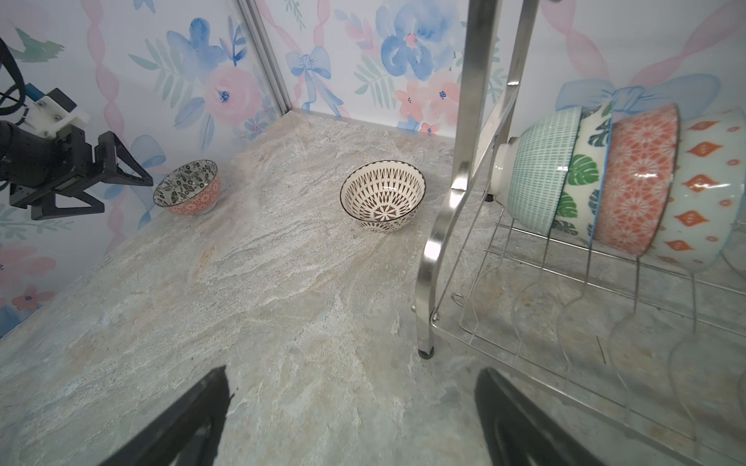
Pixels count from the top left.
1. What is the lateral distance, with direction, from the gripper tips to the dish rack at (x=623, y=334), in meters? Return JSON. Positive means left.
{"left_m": -0.257}
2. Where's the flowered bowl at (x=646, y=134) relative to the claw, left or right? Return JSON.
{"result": "right"}
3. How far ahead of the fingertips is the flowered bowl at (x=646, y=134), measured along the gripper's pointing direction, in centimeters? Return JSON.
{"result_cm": 13.4}
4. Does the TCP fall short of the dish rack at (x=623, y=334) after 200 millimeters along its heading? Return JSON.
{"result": false}
